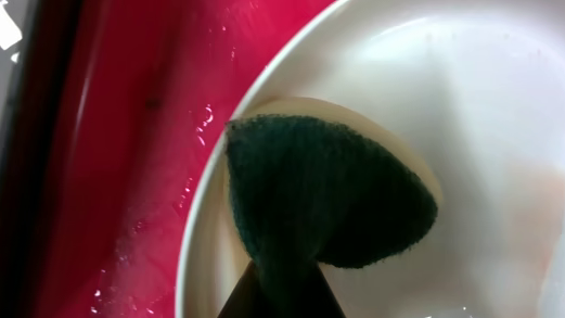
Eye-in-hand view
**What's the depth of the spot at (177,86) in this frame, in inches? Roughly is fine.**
4 in.

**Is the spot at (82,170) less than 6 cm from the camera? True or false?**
False.

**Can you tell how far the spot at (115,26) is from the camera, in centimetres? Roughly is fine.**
9 cm.

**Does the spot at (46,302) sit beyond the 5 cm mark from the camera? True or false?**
True.

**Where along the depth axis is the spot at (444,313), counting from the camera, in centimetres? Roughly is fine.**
12 cm.

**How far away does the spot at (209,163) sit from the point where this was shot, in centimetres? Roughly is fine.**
9 cm.

